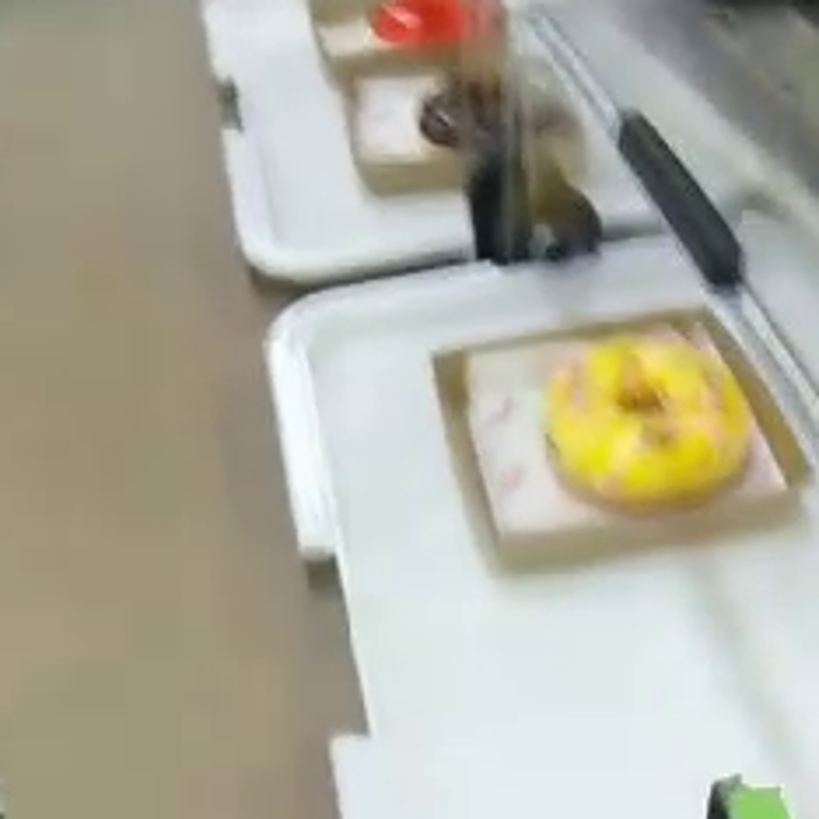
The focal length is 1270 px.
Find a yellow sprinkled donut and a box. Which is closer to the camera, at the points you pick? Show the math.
Yellow sprinkled donut: at (649, 418), depth ≈ 53.4 cm
Box: at (484, 383), depth ≈ 60.1 cm
Depths: 53.4 < 60.1
Closer to the camera: yellow sprinkled donut
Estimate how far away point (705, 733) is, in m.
0.449
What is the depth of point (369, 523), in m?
0.557
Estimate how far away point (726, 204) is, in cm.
36.6
